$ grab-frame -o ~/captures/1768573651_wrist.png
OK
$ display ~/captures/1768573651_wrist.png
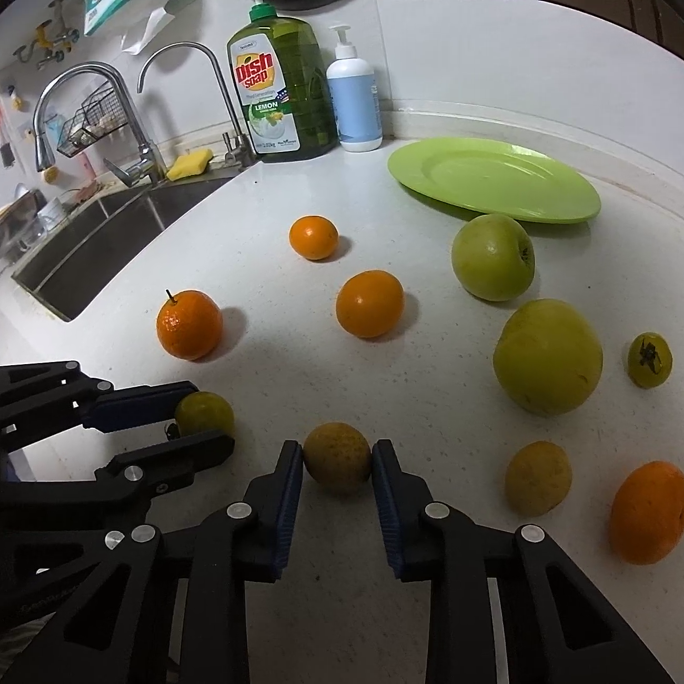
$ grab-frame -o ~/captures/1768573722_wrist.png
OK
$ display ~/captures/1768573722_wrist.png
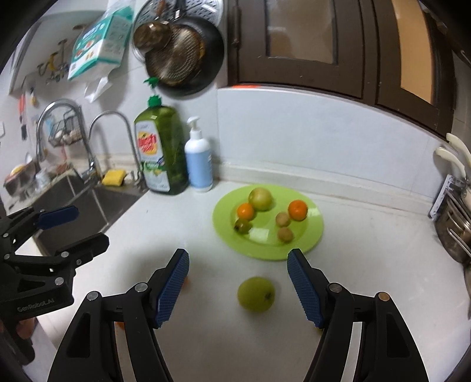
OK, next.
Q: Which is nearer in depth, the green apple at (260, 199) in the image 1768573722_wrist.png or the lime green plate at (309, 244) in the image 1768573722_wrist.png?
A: The lime green plate sits closer.
